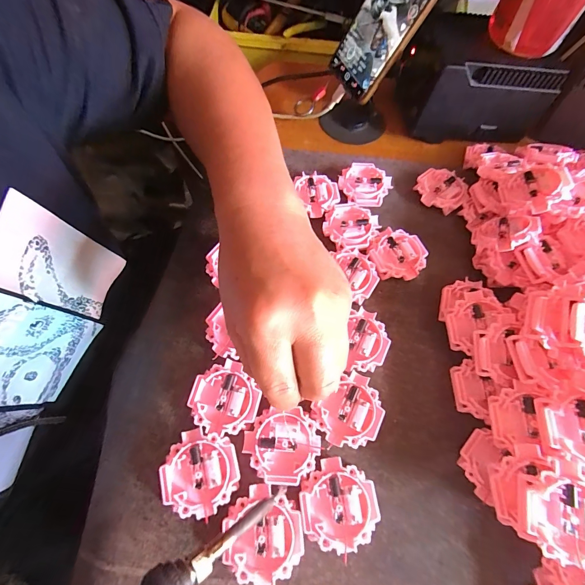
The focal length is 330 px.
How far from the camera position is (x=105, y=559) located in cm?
22.1

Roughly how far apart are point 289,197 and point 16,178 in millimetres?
175

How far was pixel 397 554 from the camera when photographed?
225 mm

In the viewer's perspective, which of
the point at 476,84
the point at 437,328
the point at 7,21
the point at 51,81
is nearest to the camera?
the point at 7,21

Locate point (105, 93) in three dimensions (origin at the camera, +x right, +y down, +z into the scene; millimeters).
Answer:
(-135, -144, 237)

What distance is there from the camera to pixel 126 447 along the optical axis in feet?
0.827

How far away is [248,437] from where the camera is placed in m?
0.242

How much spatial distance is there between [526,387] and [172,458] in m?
0.263

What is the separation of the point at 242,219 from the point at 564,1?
14.64 inches

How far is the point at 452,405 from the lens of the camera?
0.867 feet

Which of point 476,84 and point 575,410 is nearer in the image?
point 575,410

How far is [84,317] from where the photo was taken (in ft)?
0.949

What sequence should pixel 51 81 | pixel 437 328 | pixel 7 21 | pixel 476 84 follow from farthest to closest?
1. pixel 476 84
2. pixel 437 328
3. pixel 51 81
4. pixel 7 21

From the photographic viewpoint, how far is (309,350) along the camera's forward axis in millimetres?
170

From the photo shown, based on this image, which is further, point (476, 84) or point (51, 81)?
point (476, 84)

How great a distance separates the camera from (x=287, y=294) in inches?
6.64

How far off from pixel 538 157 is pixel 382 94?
19.9 cm

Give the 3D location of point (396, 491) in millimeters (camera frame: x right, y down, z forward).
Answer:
(77, 147, 242)

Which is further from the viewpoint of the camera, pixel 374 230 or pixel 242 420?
pixel 374 230

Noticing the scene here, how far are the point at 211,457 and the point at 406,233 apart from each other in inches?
10.20

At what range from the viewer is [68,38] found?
0.210 metres

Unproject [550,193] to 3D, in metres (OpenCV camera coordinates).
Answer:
(0.226, -0.087, 0.288)

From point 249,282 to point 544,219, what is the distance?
29.4 cm
